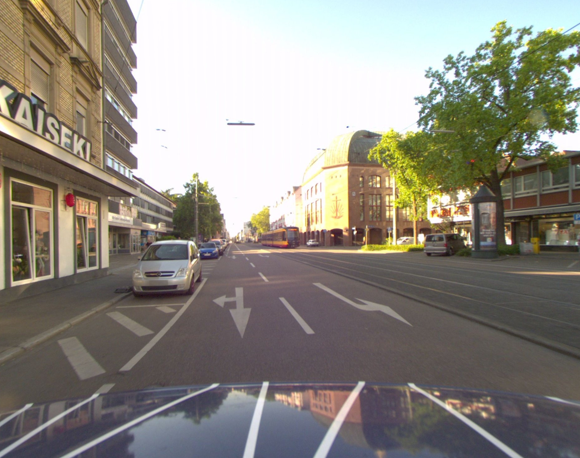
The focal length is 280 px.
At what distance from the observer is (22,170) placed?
7.11 metres

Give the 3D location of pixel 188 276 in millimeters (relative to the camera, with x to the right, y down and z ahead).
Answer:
(-2969, 1374, 7953)

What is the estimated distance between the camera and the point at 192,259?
28.4 feet

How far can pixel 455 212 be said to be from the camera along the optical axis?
35.9 meters

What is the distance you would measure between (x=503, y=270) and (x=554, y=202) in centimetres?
1632

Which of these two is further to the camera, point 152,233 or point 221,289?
point 152,233

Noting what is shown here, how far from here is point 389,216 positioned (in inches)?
2327

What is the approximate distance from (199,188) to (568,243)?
5071cm

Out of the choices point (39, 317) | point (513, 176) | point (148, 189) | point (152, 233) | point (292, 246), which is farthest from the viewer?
point (148, 189)

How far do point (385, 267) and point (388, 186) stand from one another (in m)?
47.6

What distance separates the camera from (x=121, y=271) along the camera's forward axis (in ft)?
47.9

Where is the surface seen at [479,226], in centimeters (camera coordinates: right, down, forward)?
(1348, -11, 2165)

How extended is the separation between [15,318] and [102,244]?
6563 millimetres

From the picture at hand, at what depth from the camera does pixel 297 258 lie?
22.7 metres

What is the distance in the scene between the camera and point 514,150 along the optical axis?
82.4ft

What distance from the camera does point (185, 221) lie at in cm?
5554

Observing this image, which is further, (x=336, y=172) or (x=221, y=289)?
(x=336, y=172)

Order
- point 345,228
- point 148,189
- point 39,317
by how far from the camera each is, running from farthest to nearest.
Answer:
1. point 148,189
2. point 345,228
3. point 39,317

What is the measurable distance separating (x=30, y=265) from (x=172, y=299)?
13.1ft

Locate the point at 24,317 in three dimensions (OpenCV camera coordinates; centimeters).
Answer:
(-590, 195, 572)

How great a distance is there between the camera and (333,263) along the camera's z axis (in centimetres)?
1757

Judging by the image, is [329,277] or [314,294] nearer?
[314,294]

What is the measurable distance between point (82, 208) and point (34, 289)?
491 cm
